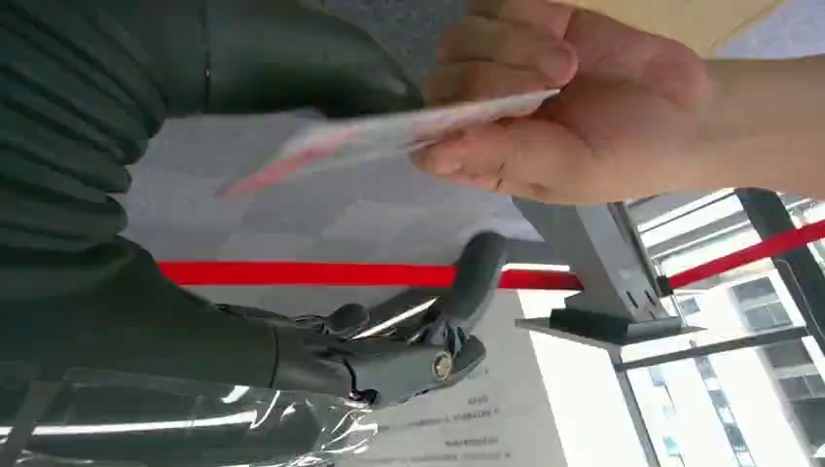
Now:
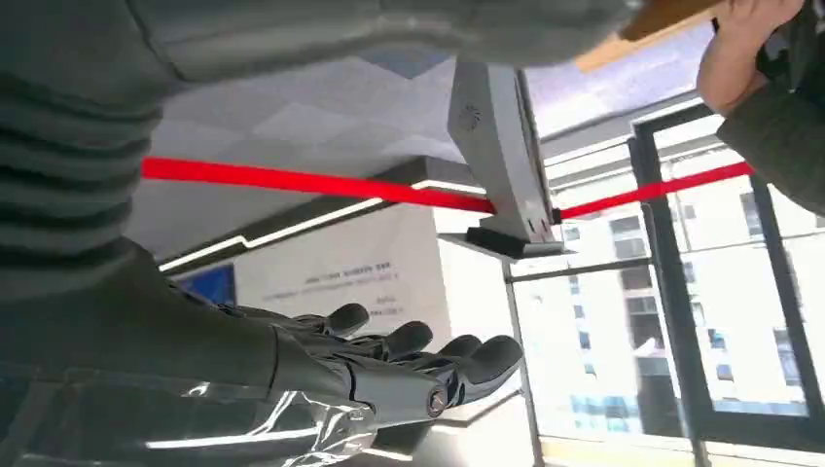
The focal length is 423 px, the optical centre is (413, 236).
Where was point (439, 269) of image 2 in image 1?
[533, 360]
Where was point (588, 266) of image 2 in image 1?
[717, 343]
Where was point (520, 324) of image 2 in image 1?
[643, 418]
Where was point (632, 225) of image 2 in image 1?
[765, 288]
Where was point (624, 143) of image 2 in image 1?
[733, 194]
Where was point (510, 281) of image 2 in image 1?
[622, 369]
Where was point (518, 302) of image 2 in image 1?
[636, 391]
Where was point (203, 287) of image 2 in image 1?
hidden
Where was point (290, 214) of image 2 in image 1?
[372, 313]
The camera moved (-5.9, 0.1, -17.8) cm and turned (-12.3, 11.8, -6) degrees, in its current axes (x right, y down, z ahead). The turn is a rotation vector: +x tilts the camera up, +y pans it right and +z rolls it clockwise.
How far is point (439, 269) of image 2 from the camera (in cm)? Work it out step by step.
In image 1: (533, 360)
Lens distortion: small
Without the rotation = (533, 360) rotated by (12.3, -11.8, 6) degrees = (432, 270)
Parallax in x = 432 - 439 = -7 px, too small to triangulate
Depth ~ 339.0 cm
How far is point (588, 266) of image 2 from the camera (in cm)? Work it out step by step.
In image 1: (717, 343)
Lens distortion: small
Without the rotation = (717, 343) rotated by (12.3, -11.8, 6) degrees = (587, 266)
Parallax in x = 587 - 588 = -1 px, too small to triangulate
Depth ~ 377.7 cm
